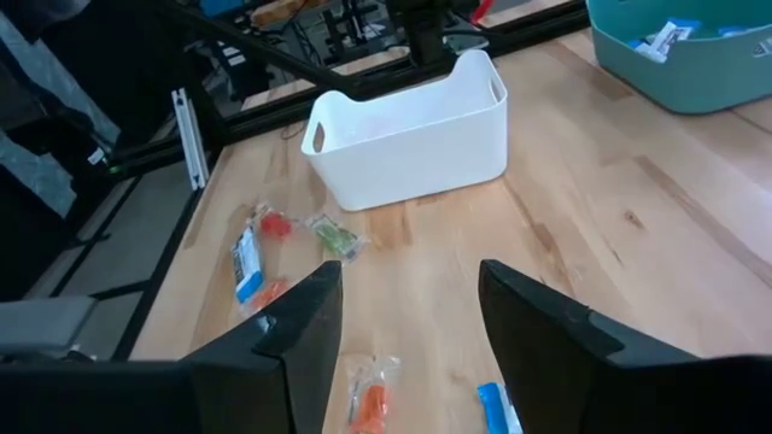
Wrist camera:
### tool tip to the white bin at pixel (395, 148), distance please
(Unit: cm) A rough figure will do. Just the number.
25

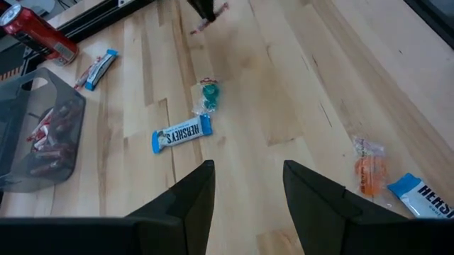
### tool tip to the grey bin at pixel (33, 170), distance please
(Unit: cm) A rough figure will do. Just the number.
38

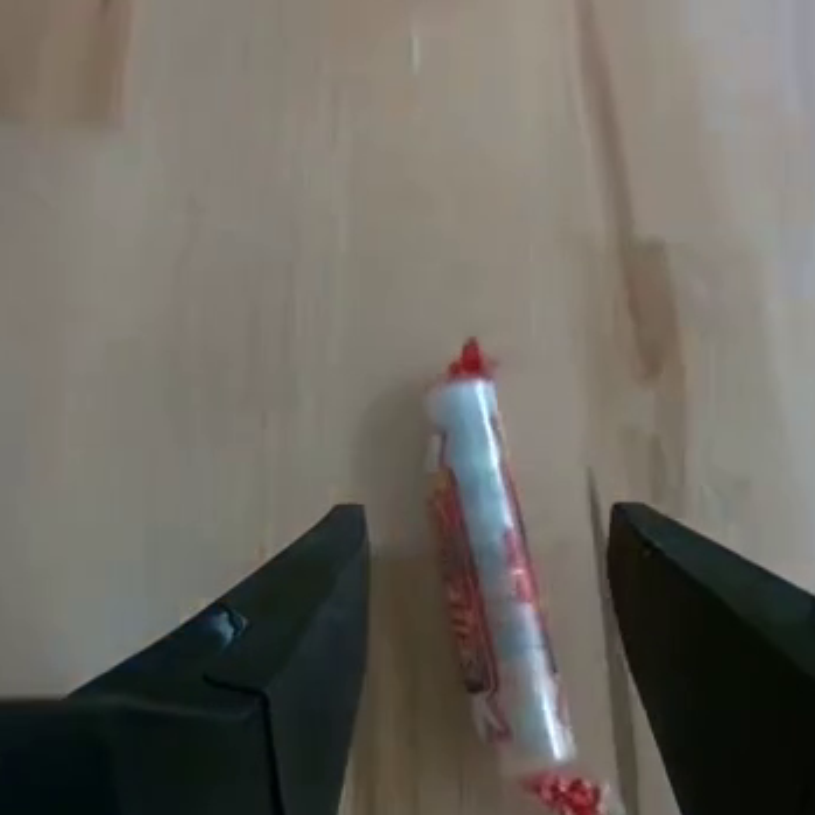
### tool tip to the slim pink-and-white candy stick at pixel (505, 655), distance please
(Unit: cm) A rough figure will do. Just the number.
2

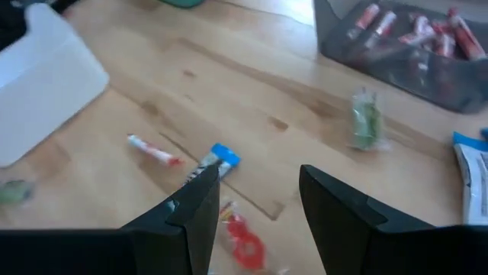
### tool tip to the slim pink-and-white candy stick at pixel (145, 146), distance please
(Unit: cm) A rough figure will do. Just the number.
20

